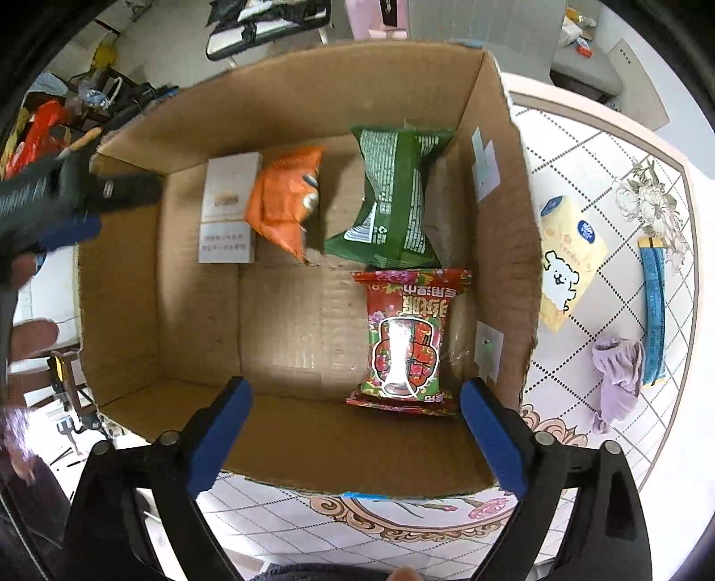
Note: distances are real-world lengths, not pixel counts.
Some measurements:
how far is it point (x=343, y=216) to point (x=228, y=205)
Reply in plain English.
Best guess: 10.6 cm.
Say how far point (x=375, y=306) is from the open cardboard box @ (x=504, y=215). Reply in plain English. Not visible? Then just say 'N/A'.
It comes to 10.6 cm.
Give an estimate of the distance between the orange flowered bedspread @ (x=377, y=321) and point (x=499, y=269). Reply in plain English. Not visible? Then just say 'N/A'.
N/A
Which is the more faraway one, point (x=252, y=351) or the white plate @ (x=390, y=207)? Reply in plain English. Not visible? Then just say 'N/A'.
N/A
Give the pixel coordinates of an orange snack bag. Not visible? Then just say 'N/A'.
(x=286, y=201)
